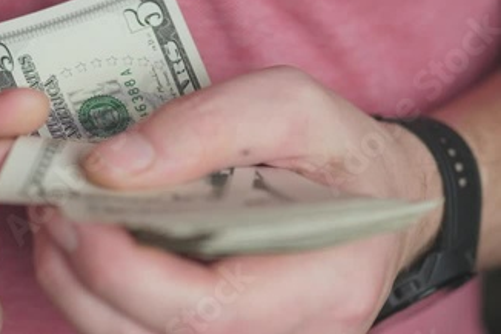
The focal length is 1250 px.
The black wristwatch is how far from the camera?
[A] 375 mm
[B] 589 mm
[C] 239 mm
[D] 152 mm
[A]
